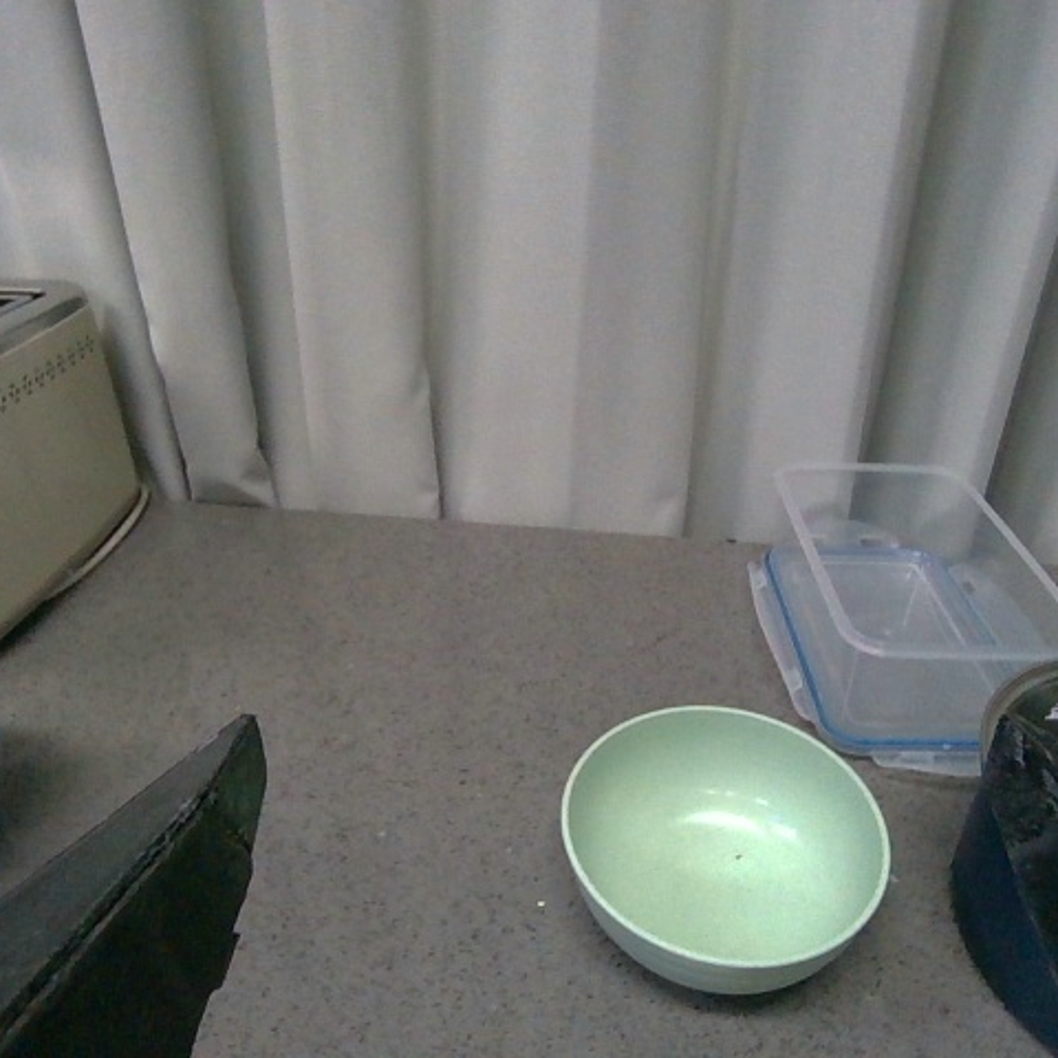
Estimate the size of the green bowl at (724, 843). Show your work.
Actual size ≈ 13.3 cm
Edges: (610, 733), (835, 957)
Size in the image = sqrt((835 - 610)^2 + (957 - 733)^2) = 317 px
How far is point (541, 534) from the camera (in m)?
0.692
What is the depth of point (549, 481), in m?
0.676
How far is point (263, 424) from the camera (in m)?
0.706
